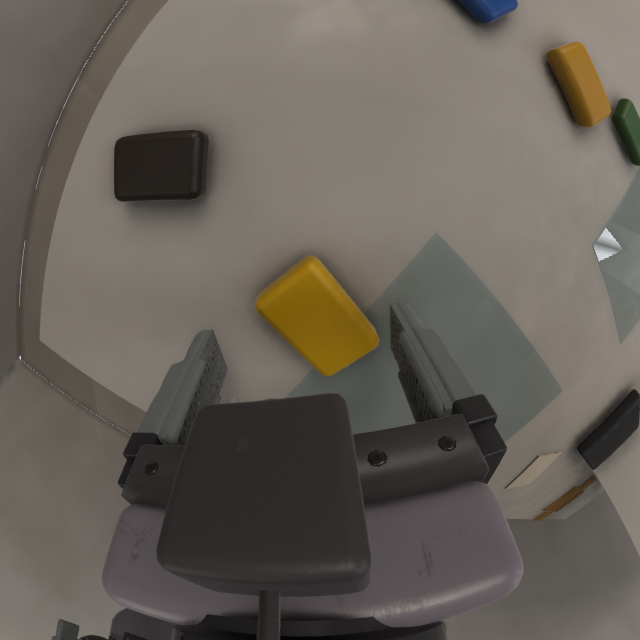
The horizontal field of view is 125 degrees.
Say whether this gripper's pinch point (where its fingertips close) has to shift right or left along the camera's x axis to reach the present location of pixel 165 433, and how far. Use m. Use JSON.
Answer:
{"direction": "left", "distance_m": 0.046}

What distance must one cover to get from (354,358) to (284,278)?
0.215 feet

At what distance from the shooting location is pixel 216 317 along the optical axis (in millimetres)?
182

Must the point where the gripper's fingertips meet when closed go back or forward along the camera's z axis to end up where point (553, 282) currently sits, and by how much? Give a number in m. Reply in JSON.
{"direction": "forward", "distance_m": 0.022}

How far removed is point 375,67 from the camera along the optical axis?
11.2cm

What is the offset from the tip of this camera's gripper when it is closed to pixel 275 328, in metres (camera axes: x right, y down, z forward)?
(-0.016, -0.005, 0.008)

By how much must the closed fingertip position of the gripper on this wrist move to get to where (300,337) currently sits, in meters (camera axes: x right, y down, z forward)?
(-0.002, 0.000, 0.011)

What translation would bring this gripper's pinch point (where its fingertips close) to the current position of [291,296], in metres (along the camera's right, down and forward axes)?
(-0.006, -0.023, -0.002)

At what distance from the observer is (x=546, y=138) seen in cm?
12.6

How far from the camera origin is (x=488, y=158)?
5.38 inches

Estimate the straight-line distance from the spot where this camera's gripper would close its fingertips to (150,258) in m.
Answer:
0.108

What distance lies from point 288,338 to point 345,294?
4.2cm

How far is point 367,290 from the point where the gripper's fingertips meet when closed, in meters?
0.052

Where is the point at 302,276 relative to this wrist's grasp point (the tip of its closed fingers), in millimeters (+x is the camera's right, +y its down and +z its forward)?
(0, -33, -7)

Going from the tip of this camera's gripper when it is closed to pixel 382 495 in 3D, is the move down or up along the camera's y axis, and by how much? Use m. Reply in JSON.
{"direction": "down", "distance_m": 0.028}

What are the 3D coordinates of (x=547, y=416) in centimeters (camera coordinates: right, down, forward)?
(27.9, 11.8, 26.9)

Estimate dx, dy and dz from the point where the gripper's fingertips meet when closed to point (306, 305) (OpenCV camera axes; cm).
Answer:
(0.2, -1.8, 0.1)

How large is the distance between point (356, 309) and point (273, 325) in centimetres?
4.8

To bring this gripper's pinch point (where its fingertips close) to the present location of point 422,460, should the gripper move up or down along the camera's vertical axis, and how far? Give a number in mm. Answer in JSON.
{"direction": "down", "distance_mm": 23}

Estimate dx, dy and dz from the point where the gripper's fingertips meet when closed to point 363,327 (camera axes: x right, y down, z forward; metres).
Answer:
(0.034, -0.006, 0.011)
